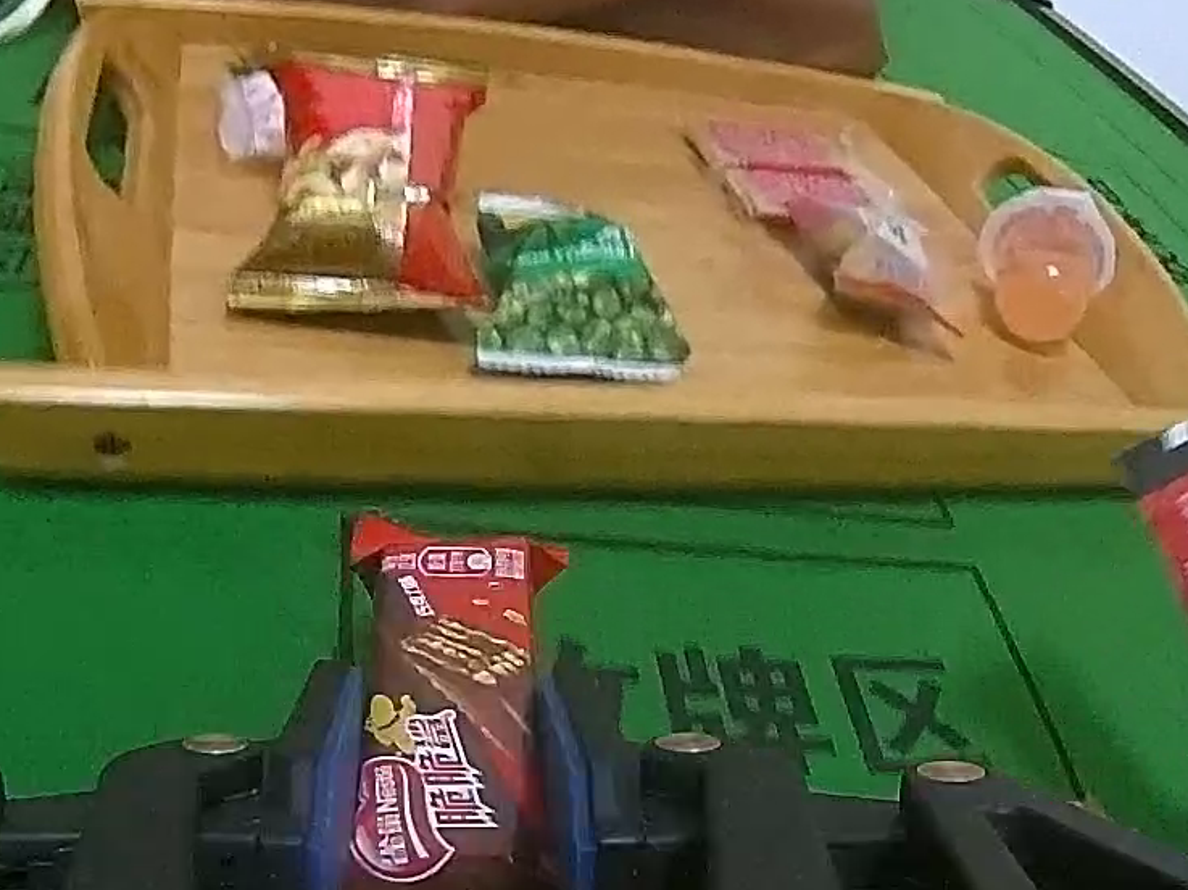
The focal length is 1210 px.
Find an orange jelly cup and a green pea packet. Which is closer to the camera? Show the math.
Orange jelly cup: pixel (1048, 263), depth ≈ 35.5 cm
Green pea packet: pixel (577, 295), depth ≈ 28.8 cm
Depths: 28.8 < 35.5
Answer: green pea packet
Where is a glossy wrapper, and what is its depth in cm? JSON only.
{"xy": [452, 723], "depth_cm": 14.4}
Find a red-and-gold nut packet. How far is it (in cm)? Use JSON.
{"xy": [363, 191], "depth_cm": 29.1}
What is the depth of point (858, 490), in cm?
29.7
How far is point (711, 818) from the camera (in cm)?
8.9
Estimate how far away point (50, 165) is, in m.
0.279
